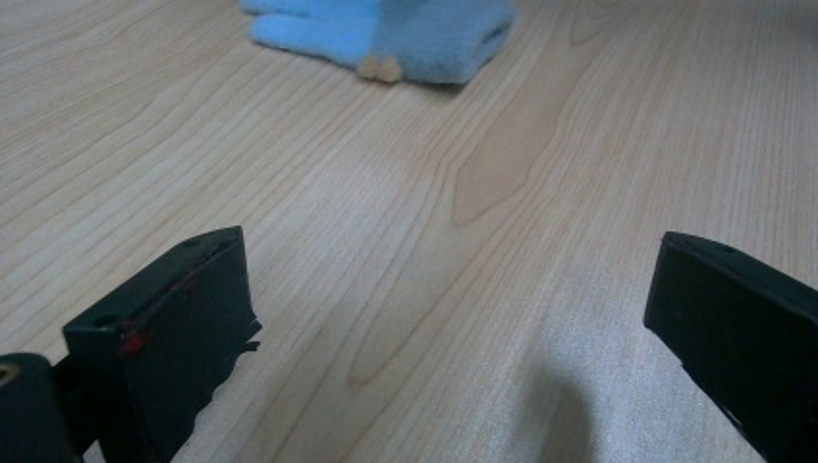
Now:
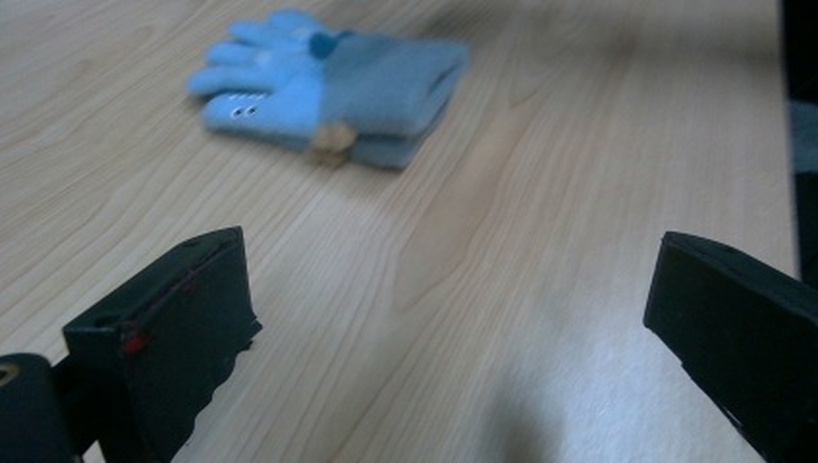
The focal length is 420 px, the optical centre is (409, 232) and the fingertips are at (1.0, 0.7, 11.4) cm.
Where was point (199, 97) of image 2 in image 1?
[249, 12]
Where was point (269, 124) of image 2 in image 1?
[317, 48]
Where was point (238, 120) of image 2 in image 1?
[285, 40]
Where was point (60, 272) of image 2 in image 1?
[103, 164]
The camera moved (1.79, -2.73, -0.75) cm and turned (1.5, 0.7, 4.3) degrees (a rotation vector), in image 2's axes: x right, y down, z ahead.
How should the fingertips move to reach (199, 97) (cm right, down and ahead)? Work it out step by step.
Same point in image 1: (249, 12)
Lens distortion: small
With the camera's turn undone = (249, 12) rotated by (-1.5, -0.7, -4.3) degrees = (230, 37)
Shift in y = 37 - 97 = -60 px
Pixels from centre = 37 - 232 = -195 px
Depth = (focal length * move down - pixels from centre * move ahead) / shift = (420 * (-2.73) - (-195) * (-0.75)) / (-60) = (-1146.6 - 146.25) / (-60) = -1292.85 / (-60) = 21.5 cm
Right of the camera = (x - centre x) * depth / focal length = (199 - 409) * 21.5 / 420 = -10.8 cm
Down from the camera = (y - centre y) * depth / focal length = (97 - 232) * 21.5 / 420 = -6.9 cm
From the fingertips = (right, down, depth) - fingertips = (-10.8, -6.9, 21.5) - (1.0, 0.7, 11.4) = (-11.8, -7.6, 10.1) cm
Between the fingers? no
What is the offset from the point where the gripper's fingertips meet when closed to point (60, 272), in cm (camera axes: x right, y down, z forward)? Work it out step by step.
Same point in image 1: (103, 164)
Lens distortion: small
With the camera's turn undone = (103, 164) rotated by (-1.5, -0.7, -4.3) degrees = (92, 198)
Shift in y = 198 - 272 = -74 px
Pixels from centre = 198 - 232 = -34 px
Depth = (focal length * move down - pixels from centre * move ahead) / shift = (420 * (-2.73) - (-34) * (-0.75)) / (-74) = (-1146.6 - 25.5) / (-74) = -1172.1 / (-74) = 15.8 cm
Right of the camera = (x - centre x) * depth / focal length = (60 - 409) * 15.8 / 420 = -13.1 cm
Down from the camera = (y - centre y) * depth / focal length = (272 - 232) * 15.8 / 420 = 1.5 cm
From the fingertips = (right, down, depth) - fingertips = (-13.1, 1.5, 15.8) - (1.0, 0.7, 11.4) = (-14.1, 0.8, 4.4) cm
Between the fingers? no
